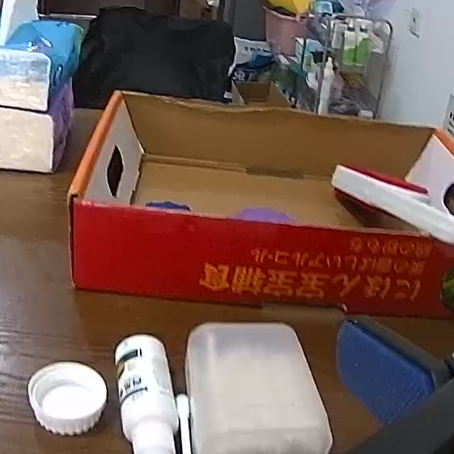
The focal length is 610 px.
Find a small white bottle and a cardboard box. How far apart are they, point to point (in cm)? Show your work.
Small white bottle: at (147, 402), depth ≈ 28.6 cm
Cardboard box: at (219, 161), depth ≈ 60.1 cm
Gap in the image plane ≈ 14.5 cm
Depth gap = 60.1 - 28.6 = 31.5 cm
Straight-line distance = sqrt(gap in the image plane^2 + depth gap^2) = sqrt(14.5^2 + 31.5^2) = 34.7 cm
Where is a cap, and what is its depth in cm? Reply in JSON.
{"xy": [66, 395], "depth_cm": 30.6}
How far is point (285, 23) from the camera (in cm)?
270.0
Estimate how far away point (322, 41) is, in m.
2.129
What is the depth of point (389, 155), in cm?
58.2
